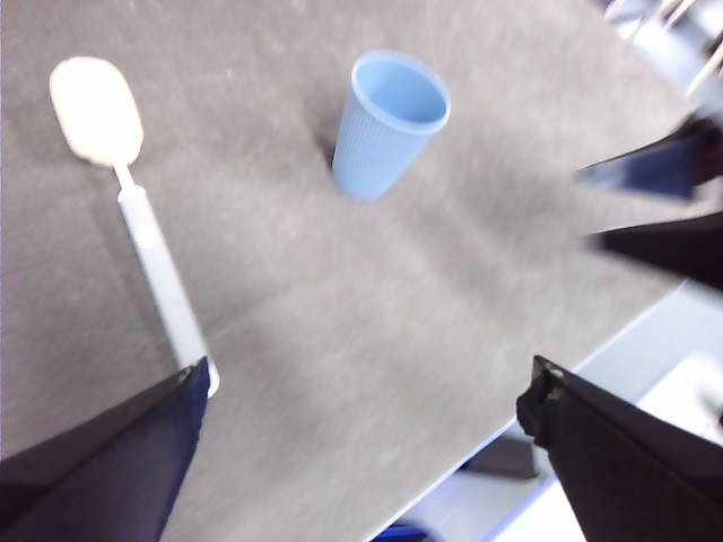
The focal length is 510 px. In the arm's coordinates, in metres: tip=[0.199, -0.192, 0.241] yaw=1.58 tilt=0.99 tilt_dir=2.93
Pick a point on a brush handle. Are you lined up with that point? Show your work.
Brush handle: at (184, 333)
Going straight down, the gripper lands at: (251, 521)
Offset right in the image ≈ -0.060 m
Offset up in the image ≈ 0.110 m
Image right, in the arm's axes = (cos(yaw), sin(yaw)) = (cos(1.58), sin(1.58)) = (-0.009, 1.000)
Image up, in the arm's axes = (-sin(yaw), cos(yaw)) = (-1.000, -0.009)
Move = offset right × image right + offset up × image up = -0.060 × (-0.009, 1.000) + 0.110 × (-1.000, -0.009) = (-0.109, -0.061) m
Goal = tip + move = (0.199, -0.192) + (-0.109, -0.061) = (0.090, -0.253) m
Distance to move = √((-0.109)² + (-0.061)²) = 0.125 m
Lined up (within 0.02 m)? 0.125 ≥ 0.02, so no
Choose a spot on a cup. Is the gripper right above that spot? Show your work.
Cup: at (398, 101)
Going straight down, the gripper lands at: (251, 521)
Offset right in the image ≈ 0.076 m
Offset up in the image ≈ 0.323 m
Image right, in the arm's axes = (cos(yaw), sin(yaw)) = (cos(1.58), sin(1.58)) = (-0.009, 1.000)
Image up, in the arm's axes = (-sin(yaw), cos(yaw)) = (-1.000, -0.009)
Move = offset right × image right + offset up × image up = 0.076 × (-0.009, 1.000) + 0.323 × (-1.000, -0.009) = (-0.324, 0.073) m
Goal = tip + move = (0.199, -0.192) + (-0.324, 0.073) = (-0.125, -0.119) m
Distance to move = √((-0.324)² + 0.073²) = 0.332 m
Lined up (within 0.02 m)? 0.332 ≥ 0.02, so no
